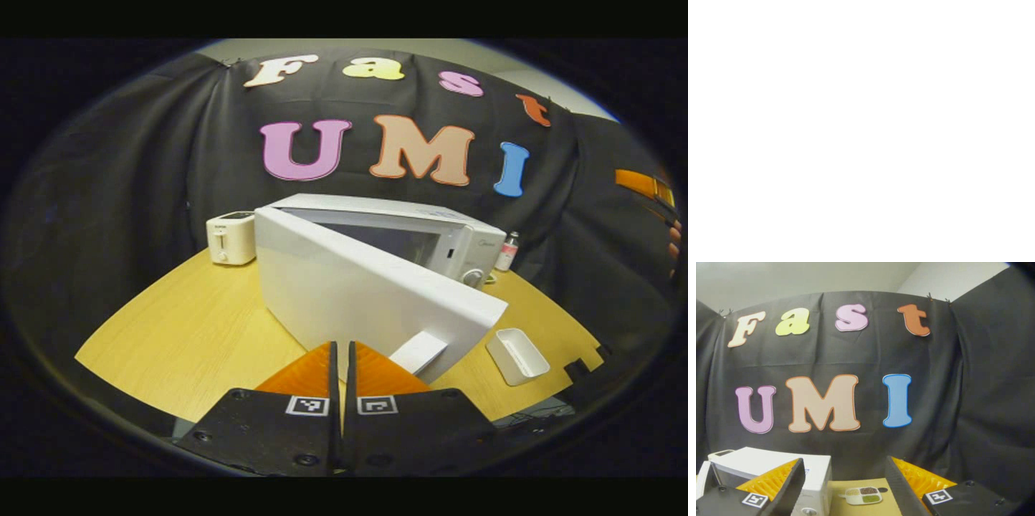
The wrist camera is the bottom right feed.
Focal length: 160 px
The spot at x=767, y=466 has a depth from the camera of 36.6 cm.
From the lens, the spot at x=844, y=491 is about 58.4 cm away.
The spot at x=943, y=436 has a depth from the camera of 82.9 cm.
Measured from the camera, the spot at x=886, y=435 is 77.6 cm away.
The distance between the camera and the spot at x=911, y=421 comes out to 81.3 cm.
